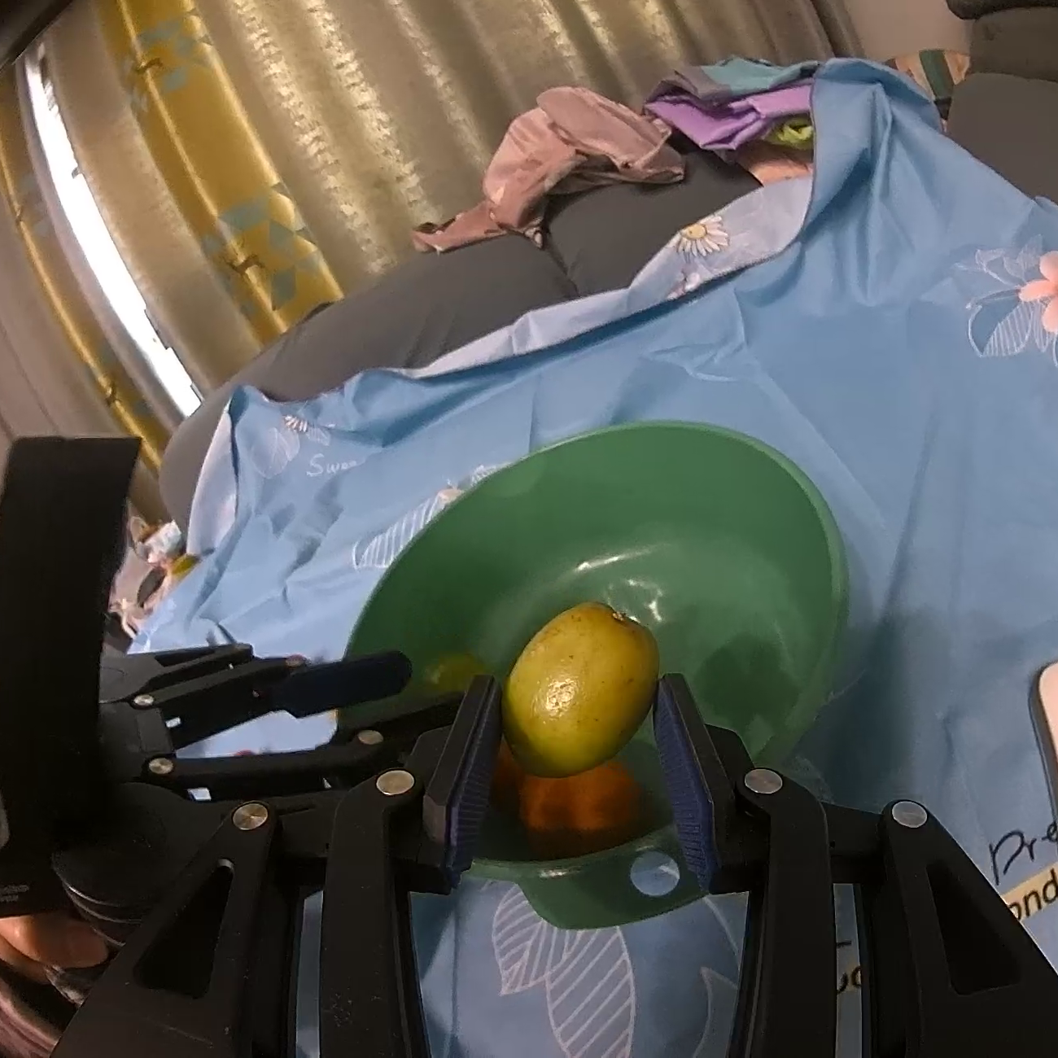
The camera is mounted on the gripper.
Which side of the blue floral cloth near (968, 376) do I nudge, right or left, so it ends up farther from the middle of the image?
left

Hit the round green plastic bowl near (688, 526) sideways toward the farthest side edge of the frame. Which way is that, right or left?
left

Were the blue floral cloth near (968, 376) exchanged with an item placed at the very middle of the picture, in which direction, left or right, would the item be carried?
right

